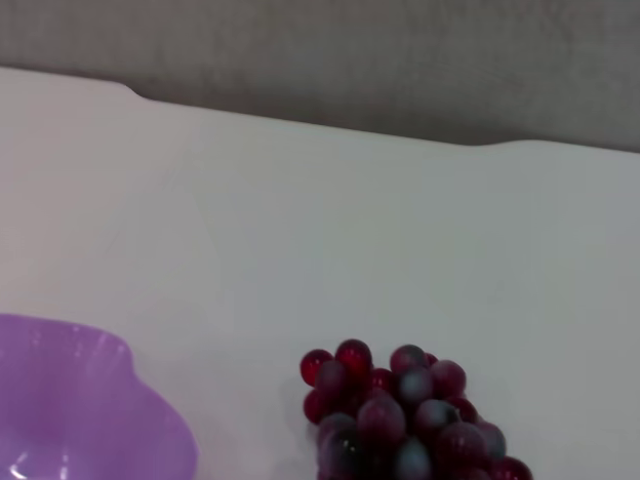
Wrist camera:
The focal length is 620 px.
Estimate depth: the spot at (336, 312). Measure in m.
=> Around 0.374m.
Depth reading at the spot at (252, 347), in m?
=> Around 0.354m.
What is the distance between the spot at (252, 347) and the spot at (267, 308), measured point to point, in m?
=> Around 0.032m.
